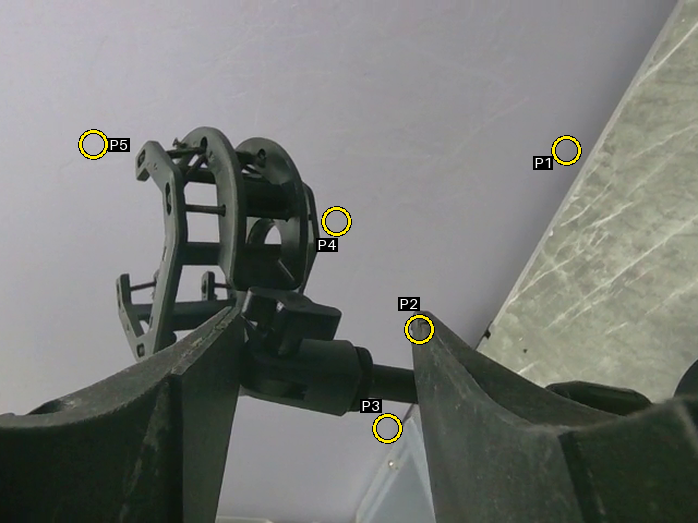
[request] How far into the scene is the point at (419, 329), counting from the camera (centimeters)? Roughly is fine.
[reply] 13 centimeters
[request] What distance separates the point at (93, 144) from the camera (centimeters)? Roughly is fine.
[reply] 36 centimeters
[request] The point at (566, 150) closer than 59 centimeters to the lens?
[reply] yes
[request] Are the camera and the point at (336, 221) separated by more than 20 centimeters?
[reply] yes
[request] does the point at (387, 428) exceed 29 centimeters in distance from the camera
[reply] yes
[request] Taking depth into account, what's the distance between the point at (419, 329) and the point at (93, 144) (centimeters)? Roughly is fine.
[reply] 34 centimeters
